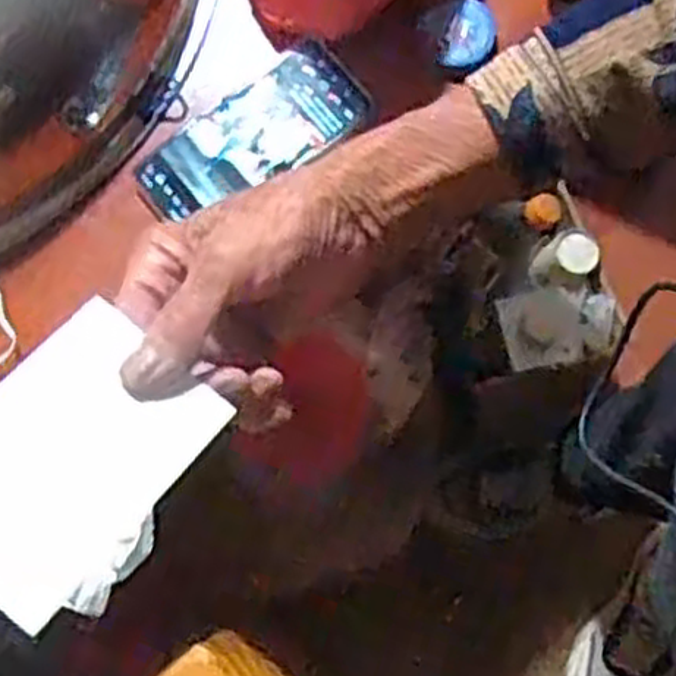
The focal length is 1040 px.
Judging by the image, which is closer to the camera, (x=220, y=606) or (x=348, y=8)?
(x=348, y=8)

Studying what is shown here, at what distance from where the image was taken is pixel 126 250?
2.351 ft

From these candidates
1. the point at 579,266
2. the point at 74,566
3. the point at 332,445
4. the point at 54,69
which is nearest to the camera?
the point at 74,566

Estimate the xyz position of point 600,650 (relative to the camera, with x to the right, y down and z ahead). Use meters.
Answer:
(0.310, 0.364, 1.294)

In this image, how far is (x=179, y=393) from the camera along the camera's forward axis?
39.2 cm

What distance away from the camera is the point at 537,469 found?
1.280 meters

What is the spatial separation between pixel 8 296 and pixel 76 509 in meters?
0.377

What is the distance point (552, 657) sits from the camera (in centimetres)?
132.2

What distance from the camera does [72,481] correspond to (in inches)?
14.78

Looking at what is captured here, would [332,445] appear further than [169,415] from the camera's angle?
Yes

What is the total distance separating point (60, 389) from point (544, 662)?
1066mm

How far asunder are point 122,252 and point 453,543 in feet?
2.383

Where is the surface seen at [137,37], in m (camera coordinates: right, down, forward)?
(-0.145, -0.216, 0.730)

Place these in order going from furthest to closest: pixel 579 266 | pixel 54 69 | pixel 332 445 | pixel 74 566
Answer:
1. pixel 332 445
2. pixel 579 266
3. pixel 54 69
4. pixel 74 566

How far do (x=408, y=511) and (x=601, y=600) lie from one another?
10.07 inches

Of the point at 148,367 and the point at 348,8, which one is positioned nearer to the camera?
the point at 148,367

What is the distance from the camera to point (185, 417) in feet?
1.277

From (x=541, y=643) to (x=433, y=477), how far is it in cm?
24.0

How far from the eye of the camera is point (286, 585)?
4.246ft

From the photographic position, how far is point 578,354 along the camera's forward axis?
3.735 ft

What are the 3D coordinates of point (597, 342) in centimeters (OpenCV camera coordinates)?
(28.0, 0.3, 113.4)

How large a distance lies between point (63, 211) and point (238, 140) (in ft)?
0.459

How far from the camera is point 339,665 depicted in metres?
1.307
